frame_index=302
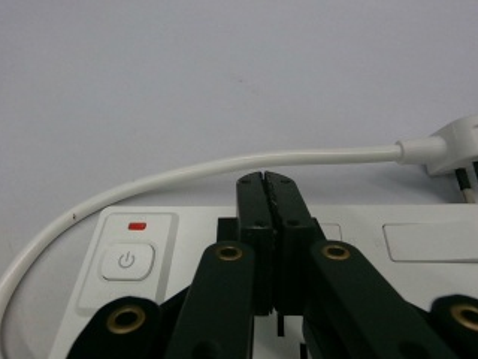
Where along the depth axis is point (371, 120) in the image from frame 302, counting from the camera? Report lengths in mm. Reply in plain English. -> The camera is separated from point (371, 120) in the image from frame 302 by 178 mm.
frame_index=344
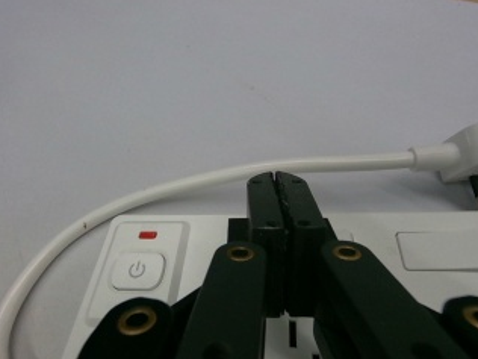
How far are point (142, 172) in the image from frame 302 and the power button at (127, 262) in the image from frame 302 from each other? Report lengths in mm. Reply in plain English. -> Going straight from point (142, 172) in the image from frame 302 to the power button at (127, 262) in the image from frame 302 covers 68 mm.
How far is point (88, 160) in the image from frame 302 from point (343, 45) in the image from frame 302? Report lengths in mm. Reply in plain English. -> The vector from point (88, 160) in the image from frame 302 to point (343, 45) in the image from frame 302 has a length of 183 mm.
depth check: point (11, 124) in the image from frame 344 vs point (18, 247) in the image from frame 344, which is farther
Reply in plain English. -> Seen from the camera, of point (11, 124) in the image from frame 344 and point (18, 247) in the image from frame 344 the further one is point (11, 124) in the image from frame 344.
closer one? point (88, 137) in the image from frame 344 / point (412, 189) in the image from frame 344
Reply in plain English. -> In the comparison between point (88, 137) in the image from frame 344 and point (412, 189) in the image from frame 344, the closer to the camera is point (412, 189) in the image from frame 344.
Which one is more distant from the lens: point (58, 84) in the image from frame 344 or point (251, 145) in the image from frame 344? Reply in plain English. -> For point (58, 84) in the image from frame 344 versus point (251, 145) in the image from frame 344, the deeper object is point (58, 84) in the image from frame 344.
